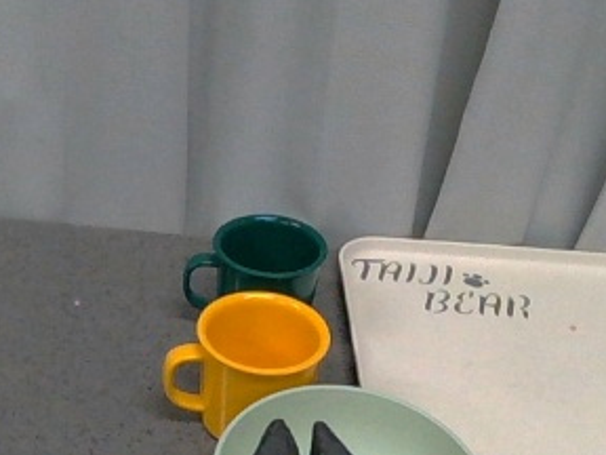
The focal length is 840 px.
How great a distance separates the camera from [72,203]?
27.46 inches

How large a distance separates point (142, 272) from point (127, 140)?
0.11 m

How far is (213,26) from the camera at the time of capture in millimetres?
633

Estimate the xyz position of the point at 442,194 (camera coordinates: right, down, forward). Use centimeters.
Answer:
(10.9, -2.5, 68.6)

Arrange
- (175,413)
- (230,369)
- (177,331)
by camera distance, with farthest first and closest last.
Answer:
1. (177,331)
2. (175,413)
3. (230,369)

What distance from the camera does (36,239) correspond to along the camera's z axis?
68.3 cm

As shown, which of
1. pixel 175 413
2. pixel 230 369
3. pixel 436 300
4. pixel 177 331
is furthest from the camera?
pixel 436 300

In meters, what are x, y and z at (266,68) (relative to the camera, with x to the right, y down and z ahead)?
(-0.029, -0.118, 0.643)

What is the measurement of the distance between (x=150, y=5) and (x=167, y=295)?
21.2cm

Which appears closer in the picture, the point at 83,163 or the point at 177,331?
the point at 177,331

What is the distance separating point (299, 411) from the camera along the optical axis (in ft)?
1.50

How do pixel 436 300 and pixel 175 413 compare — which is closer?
pixel 175 413

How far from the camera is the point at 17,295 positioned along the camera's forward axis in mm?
608

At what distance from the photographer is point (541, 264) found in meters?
0.71

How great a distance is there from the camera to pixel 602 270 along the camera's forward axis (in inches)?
28.29

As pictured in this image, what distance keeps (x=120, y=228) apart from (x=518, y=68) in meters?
0.34

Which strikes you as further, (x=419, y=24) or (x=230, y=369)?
(x=419, y=24)

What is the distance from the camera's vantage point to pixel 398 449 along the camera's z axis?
0.46 m

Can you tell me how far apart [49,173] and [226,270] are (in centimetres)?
22.0

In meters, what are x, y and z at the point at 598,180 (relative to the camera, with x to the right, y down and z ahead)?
(0.233, -0.036, 0.701)

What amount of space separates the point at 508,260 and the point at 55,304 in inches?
14.45

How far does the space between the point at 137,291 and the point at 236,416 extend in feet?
0.62

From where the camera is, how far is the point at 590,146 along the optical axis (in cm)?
68.5
